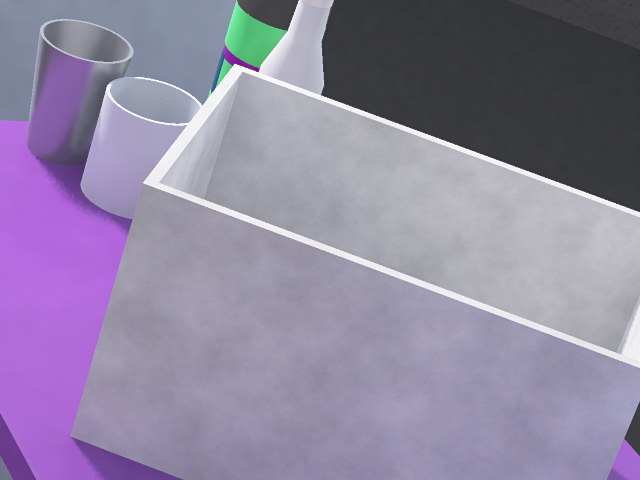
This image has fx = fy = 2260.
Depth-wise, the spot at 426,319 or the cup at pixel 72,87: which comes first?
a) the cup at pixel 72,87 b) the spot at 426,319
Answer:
b)
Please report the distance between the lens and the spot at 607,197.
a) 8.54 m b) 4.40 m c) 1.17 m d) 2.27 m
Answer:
b)
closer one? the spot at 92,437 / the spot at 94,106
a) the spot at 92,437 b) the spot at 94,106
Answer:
a)
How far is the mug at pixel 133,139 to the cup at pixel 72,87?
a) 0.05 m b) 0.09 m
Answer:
b)
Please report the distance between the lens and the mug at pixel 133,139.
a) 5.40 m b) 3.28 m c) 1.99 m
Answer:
c)
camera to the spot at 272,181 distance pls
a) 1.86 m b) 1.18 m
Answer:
a)
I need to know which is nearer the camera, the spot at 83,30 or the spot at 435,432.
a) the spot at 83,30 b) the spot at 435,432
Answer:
b)
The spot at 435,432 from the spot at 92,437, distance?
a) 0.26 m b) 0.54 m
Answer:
a)
